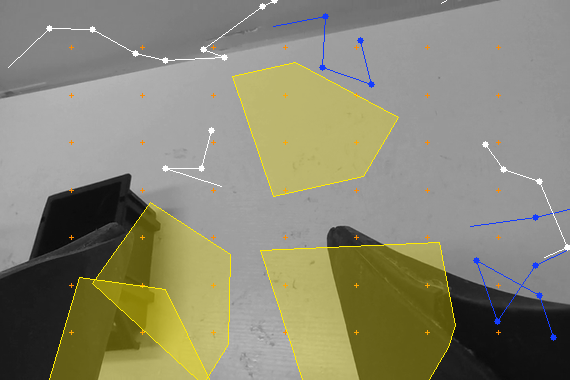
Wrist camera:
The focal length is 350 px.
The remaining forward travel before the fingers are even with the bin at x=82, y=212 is 18 centimeters.
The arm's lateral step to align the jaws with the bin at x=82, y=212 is 19 centimeters to the left.
